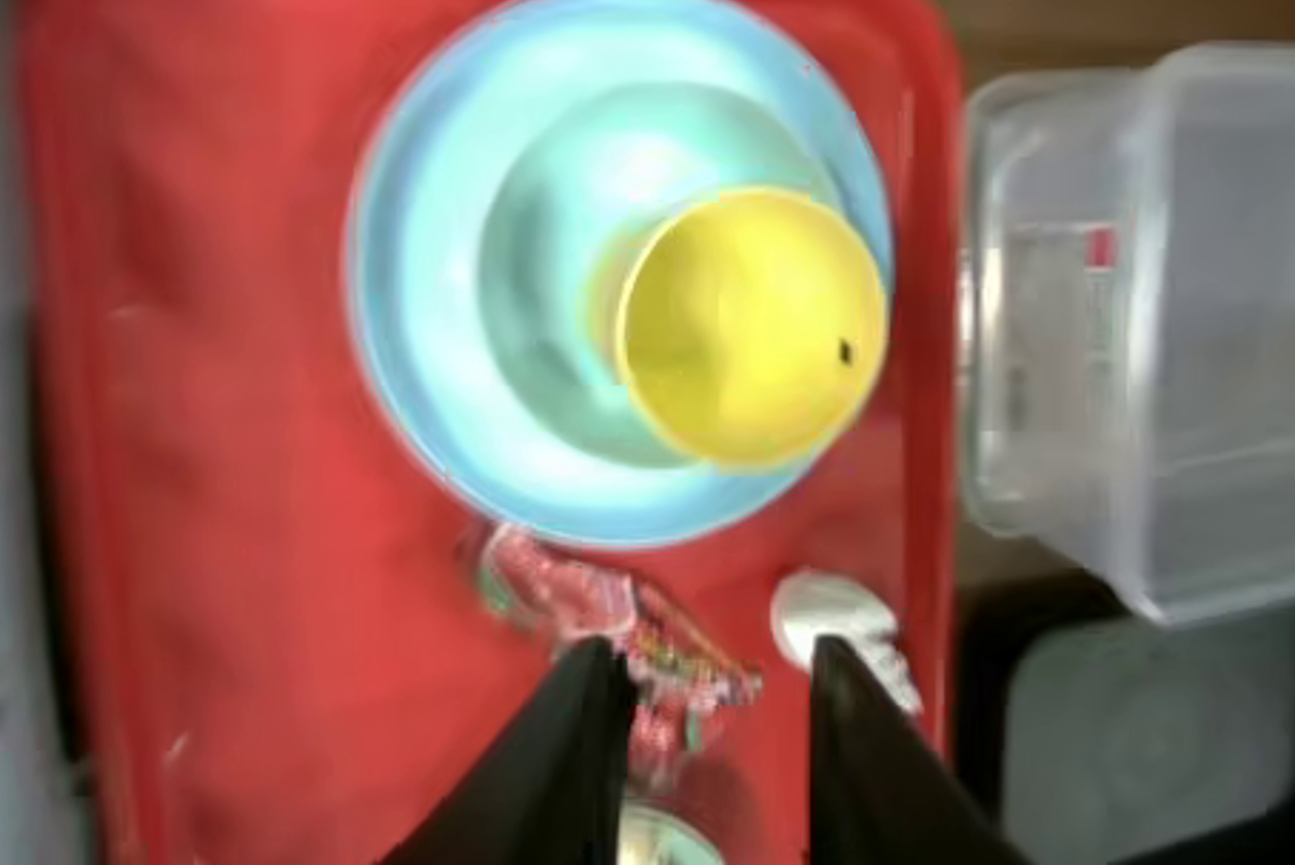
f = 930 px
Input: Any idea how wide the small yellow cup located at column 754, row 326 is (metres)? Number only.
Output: 0.075
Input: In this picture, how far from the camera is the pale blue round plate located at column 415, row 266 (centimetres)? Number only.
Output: 29.6
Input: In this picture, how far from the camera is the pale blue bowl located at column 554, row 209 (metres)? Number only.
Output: 0.312
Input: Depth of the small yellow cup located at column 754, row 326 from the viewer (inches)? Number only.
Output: 10.3
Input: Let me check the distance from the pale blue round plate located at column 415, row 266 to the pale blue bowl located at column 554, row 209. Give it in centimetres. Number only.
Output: 4.9
